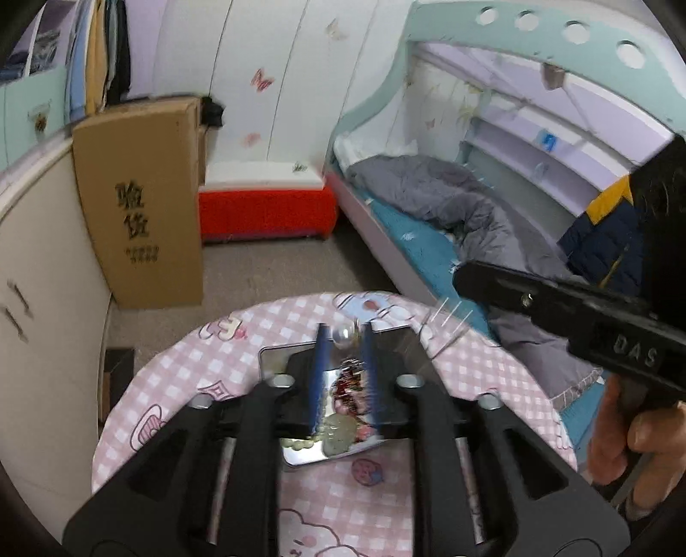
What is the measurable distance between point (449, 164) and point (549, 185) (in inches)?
28.49

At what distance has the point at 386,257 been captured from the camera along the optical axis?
113.5 centimetres

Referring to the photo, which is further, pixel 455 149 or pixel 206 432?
pixel 455 149

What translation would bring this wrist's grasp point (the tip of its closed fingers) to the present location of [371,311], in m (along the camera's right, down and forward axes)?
(0.034, 0.024, 0.197)

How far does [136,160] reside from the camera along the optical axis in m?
0.573

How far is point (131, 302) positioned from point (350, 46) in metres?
1.740

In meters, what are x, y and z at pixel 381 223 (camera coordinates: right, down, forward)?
(0.161, -0.184, 1.157)

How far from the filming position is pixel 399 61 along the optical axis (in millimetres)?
1272

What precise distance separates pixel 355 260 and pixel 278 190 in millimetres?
608

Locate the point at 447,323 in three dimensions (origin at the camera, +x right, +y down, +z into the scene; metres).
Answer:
(0.142, 0.082, 0.344)

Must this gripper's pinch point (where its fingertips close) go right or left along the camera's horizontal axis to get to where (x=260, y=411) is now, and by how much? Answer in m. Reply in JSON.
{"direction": "left", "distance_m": 0.024}

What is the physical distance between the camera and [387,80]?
1.348m

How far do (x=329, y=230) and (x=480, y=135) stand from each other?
1.473 m

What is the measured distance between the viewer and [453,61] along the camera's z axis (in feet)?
4.318

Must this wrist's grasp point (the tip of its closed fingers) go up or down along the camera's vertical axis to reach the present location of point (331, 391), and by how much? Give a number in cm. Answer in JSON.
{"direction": "down", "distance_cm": 8.8}

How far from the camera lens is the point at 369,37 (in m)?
1.117

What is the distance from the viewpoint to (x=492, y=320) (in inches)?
30.03

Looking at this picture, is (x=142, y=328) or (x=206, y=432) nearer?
(x=206, y=432)

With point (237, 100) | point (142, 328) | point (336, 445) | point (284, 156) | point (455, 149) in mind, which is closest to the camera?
point (336, 445)

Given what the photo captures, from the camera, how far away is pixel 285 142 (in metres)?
1.439

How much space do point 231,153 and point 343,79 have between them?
785 mm

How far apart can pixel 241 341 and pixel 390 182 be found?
121.0cm

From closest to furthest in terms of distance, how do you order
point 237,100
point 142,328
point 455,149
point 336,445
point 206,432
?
point 206,432 < point 336,445 < point 142,328 < point 237,100 < point 455,149

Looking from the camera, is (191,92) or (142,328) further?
(191,92)

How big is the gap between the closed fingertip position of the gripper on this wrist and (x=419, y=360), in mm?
134

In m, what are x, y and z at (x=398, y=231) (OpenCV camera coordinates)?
(0.226, -0.139, 1.100)

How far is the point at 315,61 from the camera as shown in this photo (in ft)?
3.772
